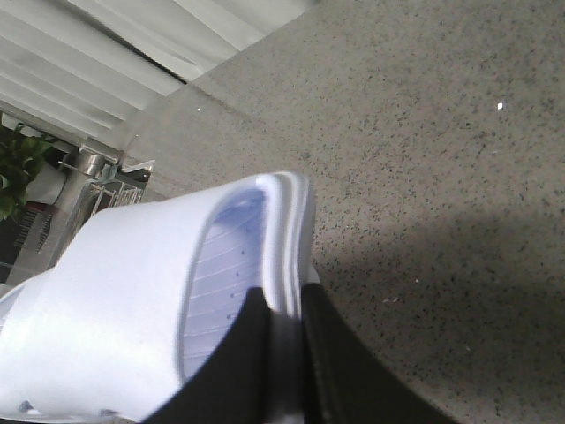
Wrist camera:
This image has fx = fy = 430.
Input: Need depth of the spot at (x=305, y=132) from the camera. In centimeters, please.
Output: 47.8 cm
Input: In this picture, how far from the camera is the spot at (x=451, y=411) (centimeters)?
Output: 24.2 cm
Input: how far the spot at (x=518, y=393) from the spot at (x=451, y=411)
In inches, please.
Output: 1.5 in
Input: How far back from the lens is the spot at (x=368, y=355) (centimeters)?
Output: 7.9 cm
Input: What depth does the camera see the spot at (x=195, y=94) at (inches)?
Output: 32.9 in
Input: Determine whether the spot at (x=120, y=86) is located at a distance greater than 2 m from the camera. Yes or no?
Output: no
